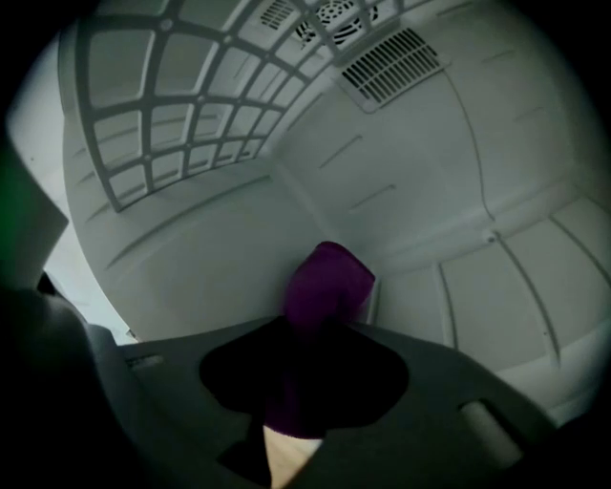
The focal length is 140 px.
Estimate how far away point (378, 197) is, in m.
0.144
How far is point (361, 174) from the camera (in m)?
0.139
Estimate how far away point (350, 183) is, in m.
0.149
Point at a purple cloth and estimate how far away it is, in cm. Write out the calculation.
Position in the image: (326, 282)
Edges: (294, 328), (357, 258)
Apparent span = √((357 − 294)² + (328 − 258)²) = 94 px
True span ≈ 7.2 cm
Depth = focal length × true span ÷ apparent span = 140 × 7.2 ÷ 94 = 10.7 cm
